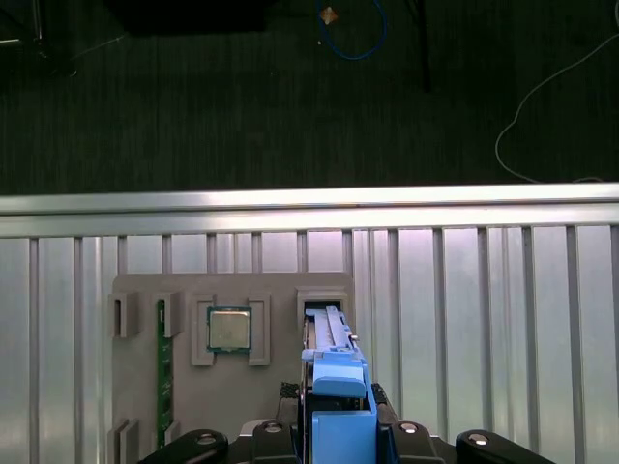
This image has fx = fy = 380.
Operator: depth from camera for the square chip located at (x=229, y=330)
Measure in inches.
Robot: 12.3 inches
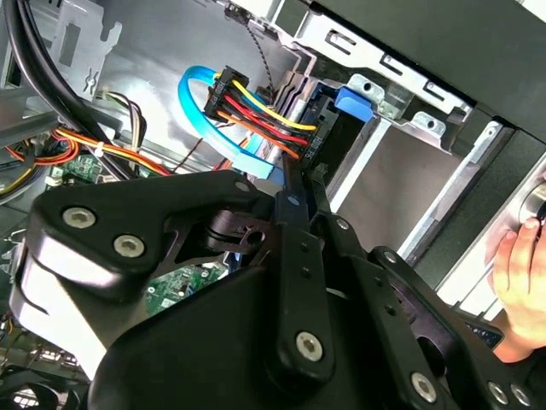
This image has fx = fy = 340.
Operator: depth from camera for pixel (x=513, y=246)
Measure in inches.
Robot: 14.0 inches
